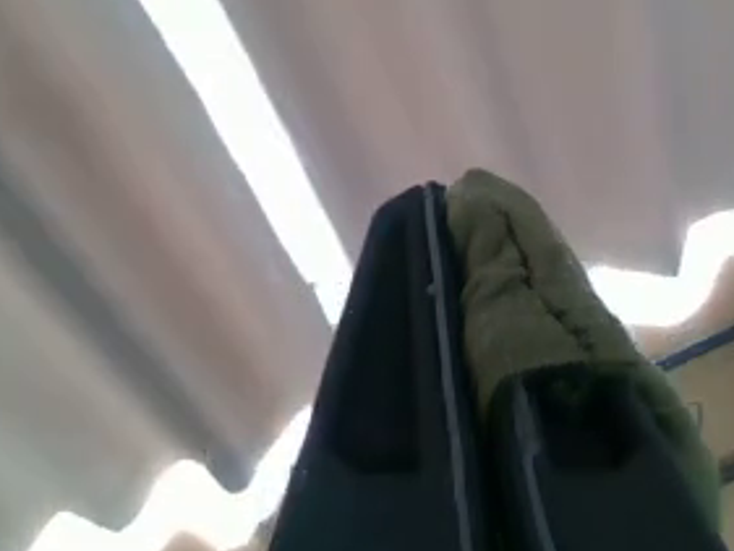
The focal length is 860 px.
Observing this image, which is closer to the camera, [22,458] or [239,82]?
[239,82]

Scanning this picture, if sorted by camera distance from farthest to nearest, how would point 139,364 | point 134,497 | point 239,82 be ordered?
1. point 134,497
2. point 139,364
3. point 239,82

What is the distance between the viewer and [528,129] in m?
0.929

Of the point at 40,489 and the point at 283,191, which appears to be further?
the point at 40,489

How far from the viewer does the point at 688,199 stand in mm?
1080

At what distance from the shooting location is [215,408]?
3.558 feet

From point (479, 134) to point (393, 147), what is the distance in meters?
0.092

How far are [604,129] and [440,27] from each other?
0.866 feet

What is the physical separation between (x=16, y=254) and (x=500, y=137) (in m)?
0.510

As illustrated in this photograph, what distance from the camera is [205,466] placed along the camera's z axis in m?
1.120

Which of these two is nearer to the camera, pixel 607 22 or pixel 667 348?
pixel 607 22

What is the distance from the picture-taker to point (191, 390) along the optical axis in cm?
104.3

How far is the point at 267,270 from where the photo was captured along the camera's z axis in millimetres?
948

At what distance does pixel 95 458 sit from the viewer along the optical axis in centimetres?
109.1

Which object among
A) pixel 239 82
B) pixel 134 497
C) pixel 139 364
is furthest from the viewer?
pixel 134 497

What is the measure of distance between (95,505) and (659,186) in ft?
2.708

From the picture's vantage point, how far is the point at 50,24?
0.734 meters

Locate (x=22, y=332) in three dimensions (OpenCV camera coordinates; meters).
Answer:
(-0.373, 0.062, 0.934)

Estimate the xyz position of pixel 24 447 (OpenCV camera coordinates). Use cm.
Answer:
(-40.2, 20.2, 101.6)

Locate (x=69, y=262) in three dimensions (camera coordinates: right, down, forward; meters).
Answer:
(-0.296, -0.014, 0.857)

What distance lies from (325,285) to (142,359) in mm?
221

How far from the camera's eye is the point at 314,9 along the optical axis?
764 millimetres

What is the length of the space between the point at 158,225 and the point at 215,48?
24.6 centimetres
